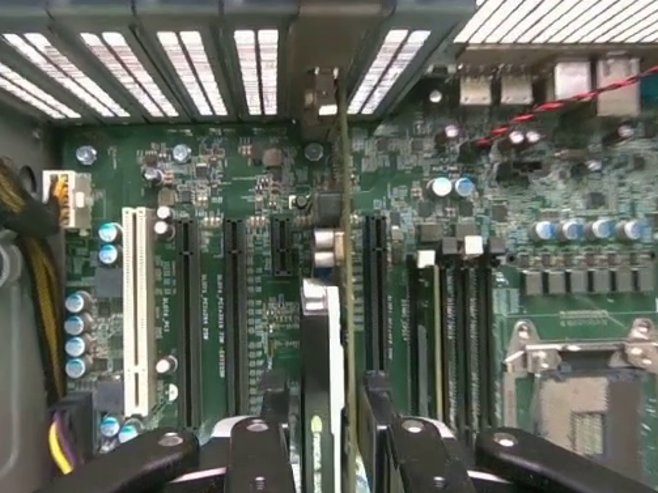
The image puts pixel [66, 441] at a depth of one hundred eighty-eight millimetres.
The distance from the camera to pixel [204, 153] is two hundred twenty-five millimetres.
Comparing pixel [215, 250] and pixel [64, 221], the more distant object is pixel [215, 250].
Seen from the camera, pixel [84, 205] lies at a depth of two hundred seven millimetres.
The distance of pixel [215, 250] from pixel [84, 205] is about fifty-seven millimetres.
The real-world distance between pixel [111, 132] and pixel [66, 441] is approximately one hundred twenty-seven millimetres.
